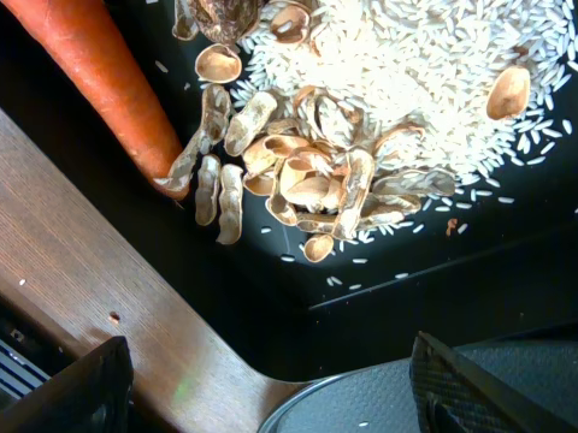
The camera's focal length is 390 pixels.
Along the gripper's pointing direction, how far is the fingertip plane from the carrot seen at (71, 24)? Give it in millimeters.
76 mm
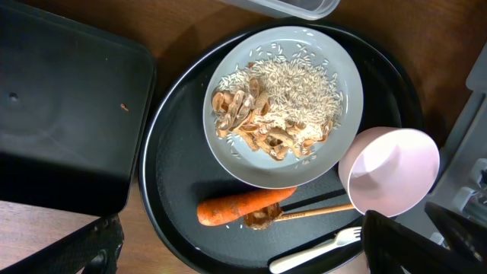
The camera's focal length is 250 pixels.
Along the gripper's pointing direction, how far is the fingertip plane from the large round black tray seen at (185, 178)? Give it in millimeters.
182 mm
